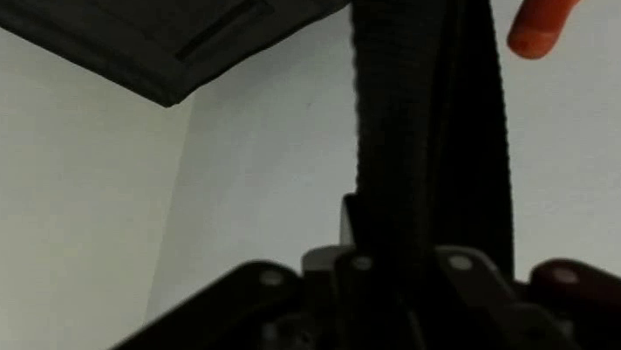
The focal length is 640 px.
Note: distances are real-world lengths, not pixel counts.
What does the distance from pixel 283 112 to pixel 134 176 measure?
43.7 cm

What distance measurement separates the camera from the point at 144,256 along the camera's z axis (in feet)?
4.389

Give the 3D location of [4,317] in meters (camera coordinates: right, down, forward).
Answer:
(-0.566, 0.263, 1.142)

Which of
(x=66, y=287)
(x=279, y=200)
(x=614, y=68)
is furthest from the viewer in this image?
(x=66, y=287)

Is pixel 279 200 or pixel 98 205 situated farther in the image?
pixel 98 205

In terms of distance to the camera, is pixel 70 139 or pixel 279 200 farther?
pixel 70 139

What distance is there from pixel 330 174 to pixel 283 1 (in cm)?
25.0

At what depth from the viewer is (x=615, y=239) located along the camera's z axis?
56.7 cm

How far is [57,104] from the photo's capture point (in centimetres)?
127.1

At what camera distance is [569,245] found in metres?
0.597

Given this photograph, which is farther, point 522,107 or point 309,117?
point 309,117

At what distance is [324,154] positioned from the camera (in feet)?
3.135

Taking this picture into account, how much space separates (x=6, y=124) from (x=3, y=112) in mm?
24

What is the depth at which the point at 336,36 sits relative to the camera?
1.029 m

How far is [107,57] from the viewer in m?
1.059

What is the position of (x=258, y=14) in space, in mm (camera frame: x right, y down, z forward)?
(-76, -231, 919)

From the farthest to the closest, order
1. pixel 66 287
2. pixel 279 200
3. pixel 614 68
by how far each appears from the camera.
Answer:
pixel 66 287
pixel 279 200
pixel 614 68

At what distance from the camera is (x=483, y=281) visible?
126mm

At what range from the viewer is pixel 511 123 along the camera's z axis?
0.686 m

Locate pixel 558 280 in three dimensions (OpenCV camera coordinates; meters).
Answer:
(0.047, 0.020, 0.126)

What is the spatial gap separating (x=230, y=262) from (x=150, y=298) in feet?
1.041

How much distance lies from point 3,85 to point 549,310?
1276 millimetres

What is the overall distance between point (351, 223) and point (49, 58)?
1.272 m
